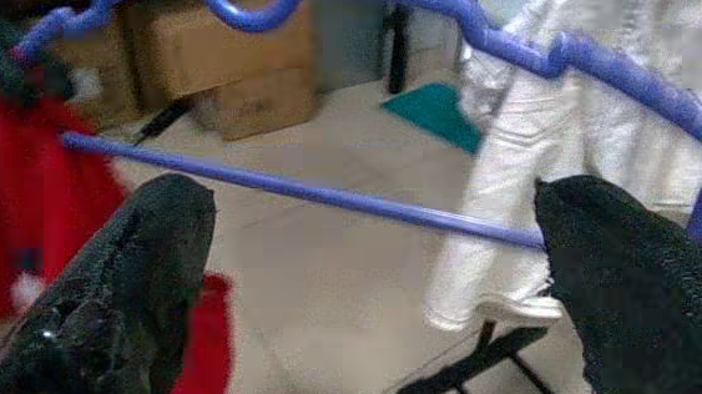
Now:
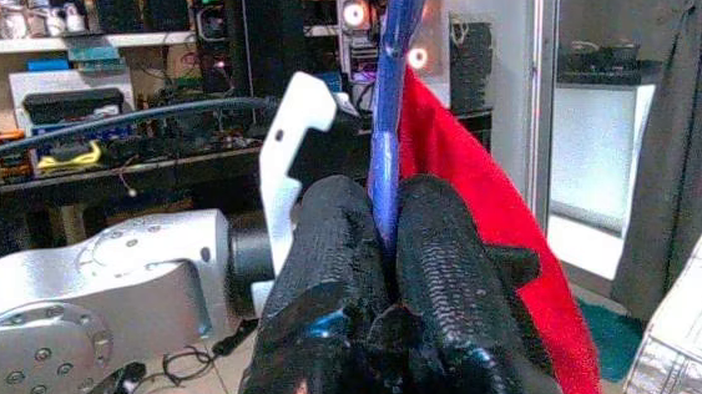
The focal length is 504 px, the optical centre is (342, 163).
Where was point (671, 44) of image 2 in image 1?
out of view
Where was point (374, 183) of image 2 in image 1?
moved
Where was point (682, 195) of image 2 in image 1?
hidden
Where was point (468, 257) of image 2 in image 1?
on the gripper
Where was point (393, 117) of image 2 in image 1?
moved
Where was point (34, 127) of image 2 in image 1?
out of view
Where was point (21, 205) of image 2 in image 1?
out of view
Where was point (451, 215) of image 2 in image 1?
on the gripper
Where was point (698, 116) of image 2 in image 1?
out of view
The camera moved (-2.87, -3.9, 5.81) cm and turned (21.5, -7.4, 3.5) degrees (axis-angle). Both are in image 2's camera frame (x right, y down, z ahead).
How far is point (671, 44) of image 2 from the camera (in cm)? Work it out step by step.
In image 1: out of view, so can't triangulate
Depth by eye ≈ 116.4 cm
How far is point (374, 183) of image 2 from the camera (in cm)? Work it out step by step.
In image 1: it moved, so can't triangulate
Depth by eye ≈ 8.3 cm
